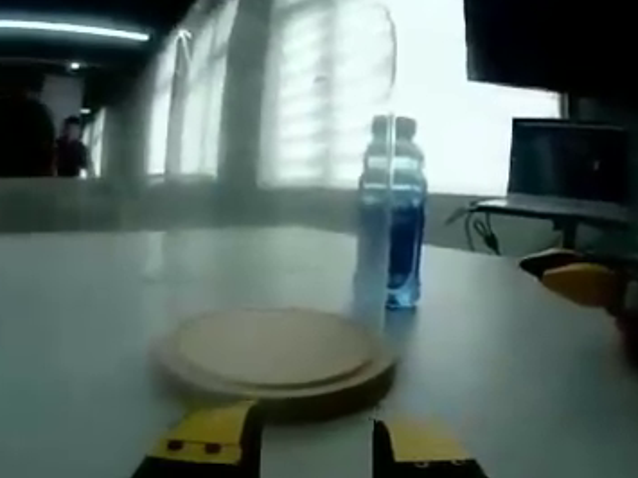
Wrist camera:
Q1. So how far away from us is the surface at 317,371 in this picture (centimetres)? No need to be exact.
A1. Around 22 cm.

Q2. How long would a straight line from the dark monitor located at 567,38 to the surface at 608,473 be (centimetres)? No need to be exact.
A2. Around 105 cm.

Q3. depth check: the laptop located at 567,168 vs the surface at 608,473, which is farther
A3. The laptop located at 567,168.

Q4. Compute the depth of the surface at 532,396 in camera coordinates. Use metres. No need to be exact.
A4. Around 0.21 m.

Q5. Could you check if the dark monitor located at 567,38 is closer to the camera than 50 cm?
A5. No.

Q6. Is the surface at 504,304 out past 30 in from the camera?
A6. No.

